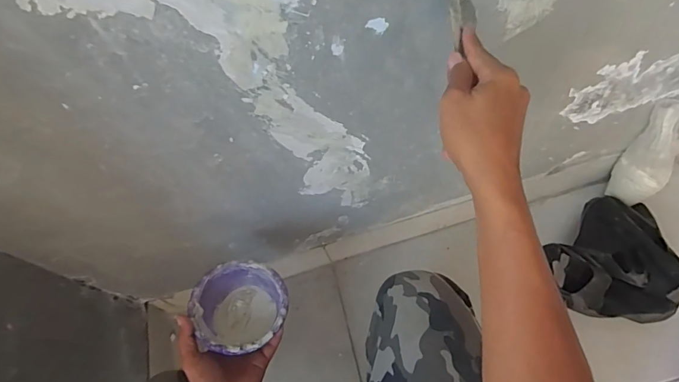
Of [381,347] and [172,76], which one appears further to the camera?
[381,347]

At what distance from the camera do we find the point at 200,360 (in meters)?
0.535

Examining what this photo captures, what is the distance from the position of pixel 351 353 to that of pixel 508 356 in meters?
0.565

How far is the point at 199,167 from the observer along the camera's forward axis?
1.760ft

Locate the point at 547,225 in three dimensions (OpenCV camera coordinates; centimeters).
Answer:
(43.9, 7.4, 87.8)

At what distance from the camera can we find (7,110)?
0.403m

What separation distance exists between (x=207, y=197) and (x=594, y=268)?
0.641 m

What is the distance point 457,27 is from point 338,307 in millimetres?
635

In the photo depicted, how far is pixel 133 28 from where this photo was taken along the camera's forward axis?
36.9cm

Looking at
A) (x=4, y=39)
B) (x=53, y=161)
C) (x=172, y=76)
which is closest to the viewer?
(x=4, y=39)

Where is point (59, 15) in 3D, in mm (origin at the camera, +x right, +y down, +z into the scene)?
(-212, -133, 346)

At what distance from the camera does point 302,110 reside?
499 millimetres

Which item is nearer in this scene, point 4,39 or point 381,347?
point 4,39

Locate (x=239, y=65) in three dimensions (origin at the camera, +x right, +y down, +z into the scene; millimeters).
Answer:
(-96, -121, 428)

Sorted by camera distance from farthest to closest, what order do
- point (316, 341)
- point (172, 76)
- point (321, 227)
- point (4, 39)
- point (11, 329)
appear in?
point (316, 341) → point (321, 227) → point (11, 329) → point (172, 76) → point (4, 39)

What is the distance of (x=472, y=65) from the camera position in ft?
1.233

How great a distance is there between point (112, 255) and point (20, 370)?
17.6 cm

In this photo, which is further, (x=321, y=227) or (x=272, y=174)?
(x=321, y=227)

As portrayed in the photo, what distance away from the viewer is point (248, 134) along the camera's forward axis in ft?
1.681

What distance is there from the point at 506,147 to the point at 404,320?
316mm

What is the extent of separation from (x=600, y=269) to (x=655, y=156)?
0.786ft

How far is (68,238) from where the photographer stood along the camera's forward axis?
59.3 cm

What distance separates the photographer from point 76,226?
57.7 cm
